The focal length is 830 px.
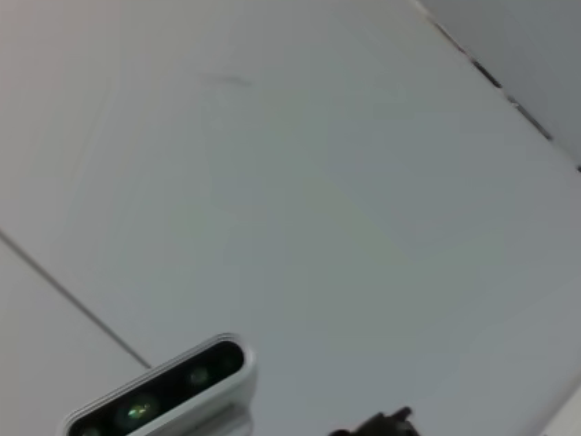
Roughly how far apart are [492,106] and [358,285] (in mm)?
210

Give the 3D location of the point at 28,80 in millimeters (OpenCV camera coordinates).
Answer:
(-223, -117, 735)

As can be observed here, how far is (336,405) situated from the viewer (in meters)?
0.75

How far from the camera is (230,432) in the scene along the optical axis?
0.35m

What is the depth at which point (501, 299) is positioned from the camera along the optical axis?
2.526 feet

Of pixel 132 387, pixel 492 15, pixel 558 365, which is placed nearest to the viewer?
pixel 132 387

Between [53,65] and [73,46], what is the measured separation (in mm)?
24

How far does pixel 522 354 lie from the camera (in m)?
0.77

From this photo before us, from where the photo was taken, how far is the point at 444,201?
0.77m

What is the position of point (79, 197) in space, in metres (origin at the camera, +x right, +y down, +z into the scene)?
(-0.182, -0.018, 0.735)

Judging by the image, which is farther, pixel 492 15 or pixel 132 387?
pixel 492 15

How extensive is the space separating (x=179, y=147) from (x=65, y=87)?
0.11m

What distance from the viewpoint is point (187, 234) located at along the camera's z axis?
0.74 m

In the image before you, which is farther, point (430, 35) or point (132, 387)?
point (430, 35)

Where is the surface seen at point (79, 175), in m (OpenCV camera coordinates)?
(-0.182, -0.037, 0.735)

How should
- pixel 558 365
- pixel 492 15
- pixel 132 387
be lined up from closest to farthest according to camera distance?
pixel 132 387, pixel 492 15, pixel 558 365

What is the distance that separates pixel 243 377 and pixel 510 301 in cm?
48.3

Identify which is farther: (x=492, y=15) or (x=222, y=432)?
(x=492, y=15)

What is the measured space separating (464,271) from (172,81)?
31.6cm

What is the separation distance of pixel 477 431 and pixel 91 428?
520mm

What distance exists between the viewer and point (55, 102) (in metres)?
0.74

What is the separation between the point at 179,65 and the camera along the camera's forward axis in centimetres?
74.8

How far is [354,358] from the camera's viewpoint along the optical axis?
2.478 feet
